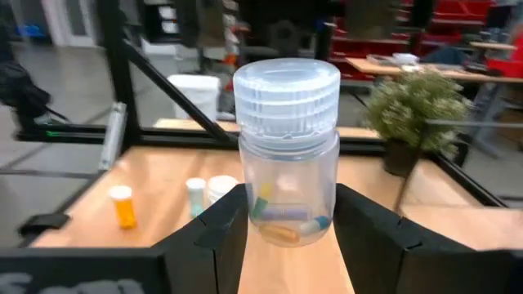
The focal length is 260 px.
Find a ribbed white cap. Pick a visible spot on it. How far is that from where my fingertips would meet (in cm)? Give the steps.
Where the fingertips would meet: at (288, 192), depth ~ 10.9 cm
Ribbed white cap: at (286, 86), depth ~ 7.5 cm
Forward = object depth - fingertip depth = 7.5 - 10.9 = -3.4 cm
Right of the fingertips ~ -0.4 cm
Down from the fingertips ~ -3.6 cm
Distance = sqrt(forward**2 + right**2 + down**2) = sqrt((-3.4)**2 + (-0.4)**2 + (-3.6)**2) = 5.0 cm
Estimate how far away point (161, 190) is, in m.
0.481
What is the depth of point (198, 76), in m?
2.424
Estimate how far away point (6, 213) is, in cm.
156.2
